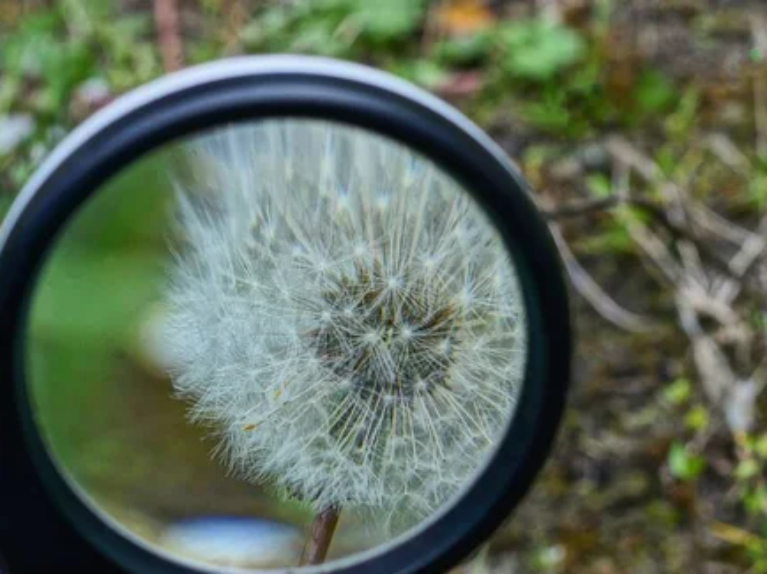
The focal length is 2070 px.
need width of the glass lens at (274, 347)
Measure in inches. 2.9
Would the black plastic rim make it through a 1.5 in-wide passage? No.
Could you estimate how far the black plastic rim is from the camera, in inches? 12.0
